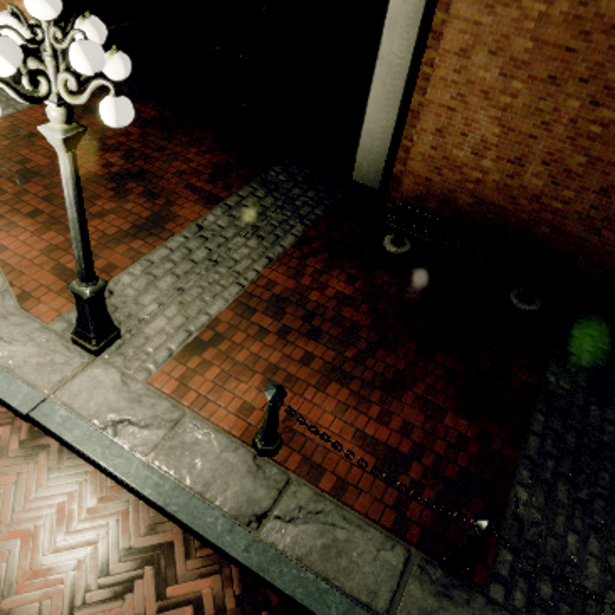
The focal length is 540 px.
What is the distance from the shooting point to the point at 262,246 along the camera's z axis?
25.3 ft

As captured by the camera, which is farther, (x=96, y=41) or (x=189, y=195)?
(x=189, y=195)

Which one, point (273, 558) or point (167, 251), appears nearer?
point (273, 558)

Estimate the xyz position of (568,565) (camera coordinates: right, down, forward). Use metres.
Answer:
(2.36, 2.27, 5.10)

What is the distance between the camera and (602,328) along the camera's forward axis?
7399 mm

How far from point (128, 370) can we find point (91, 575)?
1941 mm

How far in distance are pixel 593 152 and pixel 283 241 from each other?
432 centimetres

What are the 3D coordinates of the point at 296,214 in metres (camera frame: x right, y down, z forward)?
(-0.17, -1.52, 8.36)

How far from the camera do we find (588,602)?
490cm

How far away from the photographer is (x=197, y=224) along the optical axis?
25.8 ft

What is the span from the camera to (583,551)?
5.20 m

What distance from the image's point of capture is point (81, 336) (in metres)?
5.96

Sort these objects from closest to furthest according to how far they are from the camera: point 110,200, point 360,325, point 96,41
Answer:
point 96,41
point 360,325
point 110,200

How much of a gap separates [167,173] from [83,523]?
18.2 ft

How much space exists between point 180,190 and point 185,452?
453 centimetres

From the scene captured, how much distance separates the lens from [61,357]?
5950 millimetres

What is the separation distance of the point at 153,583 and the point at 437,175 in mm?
6128

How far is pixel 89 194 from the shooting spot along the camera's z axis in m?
8.06

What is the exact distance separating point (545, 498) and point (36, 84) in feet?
19.2

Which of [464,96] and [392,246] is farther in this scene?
[392,246]

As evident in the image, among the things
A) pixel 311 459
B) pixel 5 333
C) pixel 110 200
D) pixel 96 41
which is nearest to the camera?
pixel 96 41

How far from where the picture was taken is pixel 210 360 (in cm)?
620

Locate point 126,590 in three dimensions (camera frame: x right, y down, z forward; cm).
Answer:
(-144, 222, 467)
